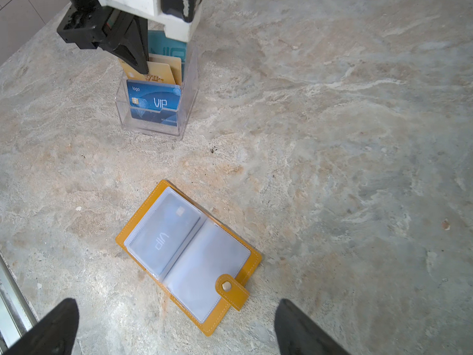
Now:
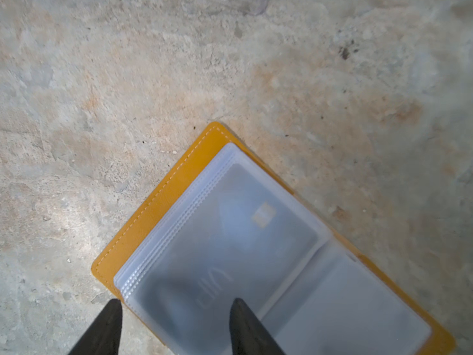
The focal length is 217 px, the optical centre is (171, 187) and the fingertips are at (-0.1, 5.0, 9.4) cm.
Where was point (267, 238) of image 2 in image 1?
[181, 219]
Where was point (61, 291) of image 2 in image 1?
[102, 253]
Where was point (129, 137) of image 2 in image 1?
[132, 188]
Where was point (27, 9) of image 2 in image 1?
[97, 147]
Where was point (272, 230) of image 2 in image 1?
[183, 216]
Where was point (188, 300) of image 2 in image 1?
[152, 247]
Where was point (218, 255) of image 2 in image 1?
[163, 228]
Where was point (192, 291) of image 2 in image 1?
[154, 243]
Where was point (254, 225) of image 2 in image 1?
[176, 215]
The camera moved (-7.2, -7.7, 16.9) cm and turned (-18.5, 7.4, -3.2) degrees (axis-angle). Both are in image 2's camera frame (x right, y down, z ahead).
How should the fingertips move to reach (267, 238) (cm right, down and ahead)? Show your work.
Match in image 1: (181, 219)
Lens distortion: small
Corrected for the turn = (181, 219) rotated by (18.5, -7.4, 3.2) degrees = (153, 148)
Shift in x = 153 − 267 = -114 px
Pixels from centre = 153 − 171 = -18 px
Depth = (focal length × move right − pixels from centre × move ahead) ÷ shift = (217 × (-7.2) − (-18) × 16.9) ÷ (-114) = (-1562.4 − (-304.2)) ÷ (-114) = -1258.2 ÷ (-114) = 11.0 cm
Right of the camera ≈ 4.9 cm
Down from the camera ≈ 2.4 cm
Offset = (right, down, depth) − fingertips = (4.9, 2.4, 11.0) − (-0.1, 5.0, 9.4) = (5.0, -2.6, 1.6) cm
If I closed now, would that point be between the fingertips? no
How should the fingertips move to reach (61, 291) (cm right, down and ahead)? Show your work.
Match in image 1: (102, 253)
Lens distortion: small
Corrected for the turn = (102, 253) rotated by (18.5, -7.4, 3.2) degrees = (71, 178)
Shift in y = 178 − 291 = -113 px
Pixels from centre = 178 − 187 = -9 px
Depth = (focal length × move down − pixels from centre × move ahead) ÷ shift = (217 × (-7.7) − (-9) × 16.9) ÷ (-113) = (-1670.9 − (-152.1)) ÷ (-113) = -1518.8 ÷ (-113) = 13.4 cm
Right of the camera ≈ -6.8 cm
Down from the camera ≈ 6.0 cm
Offset = (right, down, depth) − fingertips = (-6.8, 6.0, 13.4) − (-0.1, 5.0, 9.4) = (-6.7, 1.0, 4.0) cm
If I closed now, would that point be between the fingertips? no
